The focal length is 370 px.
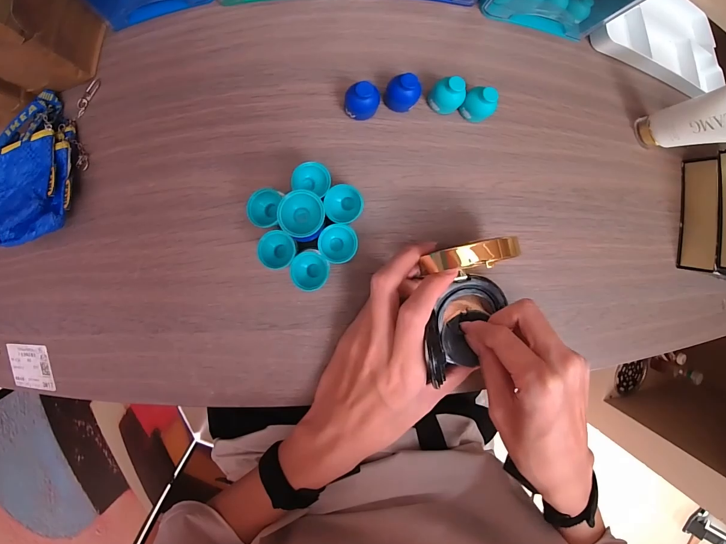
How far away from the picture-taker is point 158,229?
0.892 feet

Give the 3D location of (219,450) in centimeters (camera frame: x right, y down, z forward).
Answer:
(-16.6, 19.8, 36.1)

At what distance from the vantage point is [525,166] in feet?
0.945

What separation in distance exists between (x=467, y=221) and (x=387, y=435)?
17.9 centimetres

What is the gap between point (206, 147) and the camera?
27.0 centimetres

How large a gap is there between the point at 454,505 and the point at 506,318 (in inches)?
9.31

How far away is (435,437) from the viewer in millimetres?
383

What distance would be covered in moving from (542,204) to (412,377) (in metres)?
0.190

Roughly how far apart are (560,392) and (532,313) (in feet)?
0.198

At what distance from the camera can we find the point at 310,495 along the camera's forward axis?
0.870 ft

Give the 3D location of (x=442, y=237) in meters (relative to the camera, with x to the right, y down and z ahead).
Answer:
(0.063, -0.028, 0.289)

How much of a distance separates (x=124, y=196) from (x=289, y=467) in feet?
0.876

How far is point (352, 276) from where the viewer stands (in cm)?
28.7

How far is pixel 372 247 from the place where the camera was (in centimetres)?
28.5

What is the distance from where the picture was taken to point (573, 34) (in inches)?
10.65

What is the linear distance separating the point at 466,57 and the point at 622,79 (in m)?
0.193

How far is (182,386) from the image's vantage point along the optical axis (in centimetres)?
28.4

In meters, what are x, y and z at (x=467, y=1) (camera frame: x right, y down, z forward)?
(0.090, -0.250, 0.261)
